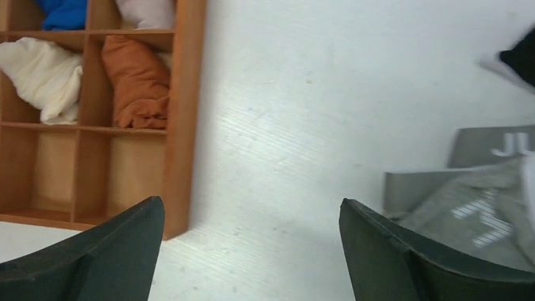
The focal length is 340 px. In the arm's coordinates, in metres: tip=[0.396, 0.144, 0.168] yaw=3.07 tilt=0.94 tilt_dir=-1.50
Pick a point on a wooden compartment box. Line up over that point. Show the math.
Wooden compartment box: pixel (18, 170)
Spot straight below the gripper: (287, 192)
Offset right in the image ≈ -0.259 m
Offset up in the image ≈ 0.020 m
Image right, in the arm's axes = (cos(yaw), sin(yaw)) = (cos(3.07), sin(3.07)) = (-0.997, 0.072)
Image up, in the arm's axes = (-sin(yaw), cos(yaw)) = (-0.072, -0.997)
Move = offset right · image right + offset up · image up = -0.259 · (-0.997, 0.072) + 0.020 · (-0.072, -0.997) = (0.257, -0.039) m
Target = tip + move = (0.396, 0.144) + (0.257, -0.039) = (0.653, 0.105) m
Distance to move = √(0.257² + (-0.039)²) = 0.260 m
Lined up to begin with (within 0.02 m)? 0.260 ≥ 0.02, so no
